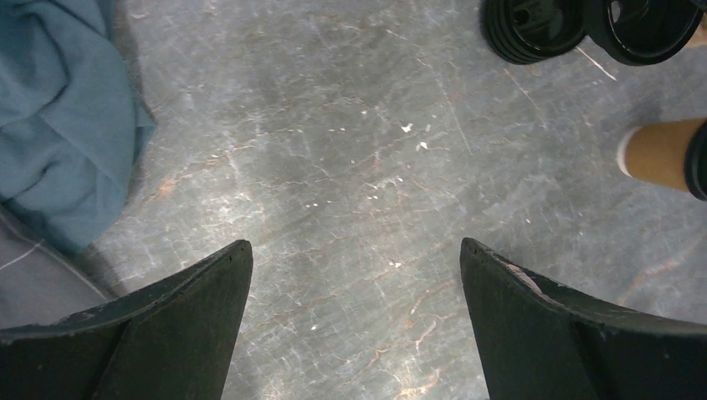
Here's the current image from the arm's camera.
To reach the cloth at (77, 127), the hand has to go left.
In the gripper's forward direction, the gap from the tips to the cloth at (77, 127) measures 0.13 m.
